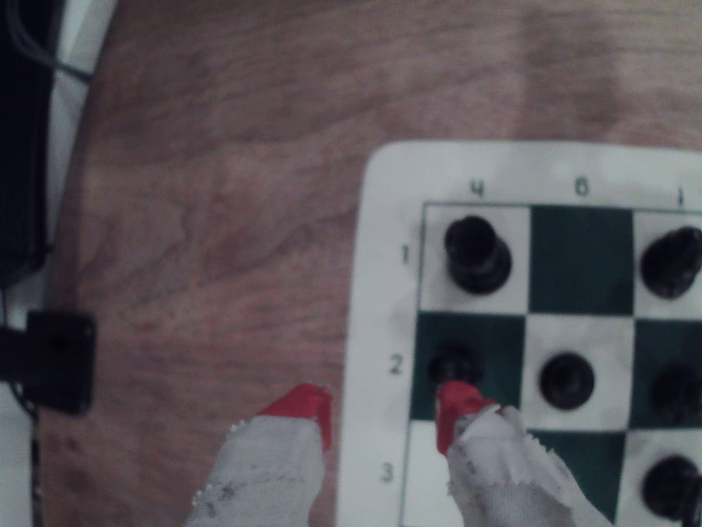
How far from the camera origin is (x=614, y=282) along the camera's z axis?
0.187 meters

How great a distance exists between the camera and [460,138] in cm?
21.3

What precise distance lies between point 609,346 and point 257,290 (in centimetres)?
13.0

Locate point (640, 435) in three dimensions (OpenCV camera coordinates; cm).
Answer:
(9.6, 5.7, 17.4)

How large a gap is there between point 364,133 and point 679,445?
0.537ft

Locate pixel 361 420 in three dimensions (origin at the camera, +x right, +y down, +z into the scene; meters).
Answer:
(0.004, 0.055, 0.205)

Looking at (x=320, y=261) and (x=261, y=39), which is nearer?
(x=320, y=261)

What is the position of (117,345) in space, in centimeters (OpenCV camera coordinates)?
(-10.3, 3.5, 24.5)

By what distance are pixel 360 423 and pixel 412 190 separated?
8.5 cm

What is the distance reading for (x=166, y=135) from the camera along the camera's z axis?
258 millimetres

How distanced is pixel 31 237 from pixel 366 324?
183mm

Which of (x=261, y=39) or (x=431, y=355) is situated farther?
(x=261, y=39)

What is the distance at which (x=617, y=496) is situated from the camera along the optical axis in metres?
0.172

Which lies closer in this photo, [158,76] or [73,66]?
[158,76]

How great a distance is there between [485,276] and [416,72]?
88 mm

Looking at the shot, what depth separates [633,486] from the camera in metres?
0.170

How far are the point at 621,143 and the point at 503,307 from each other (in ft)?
0.244

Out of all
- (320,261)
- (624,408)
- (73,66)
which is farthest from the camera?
(73,66)

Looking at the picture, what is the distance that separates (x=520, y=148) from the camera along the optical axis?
206mm

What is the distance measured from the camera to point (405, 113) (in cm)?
22.2

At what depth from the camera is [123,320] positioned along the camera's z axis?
0.807ft

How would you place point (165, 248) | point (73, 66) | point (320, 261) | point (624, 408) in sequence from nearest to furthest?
point (624, 408)
point (320, 261)
point (165, 248)
point (73, 66)

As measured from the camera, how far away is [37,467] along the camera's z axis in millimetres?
299
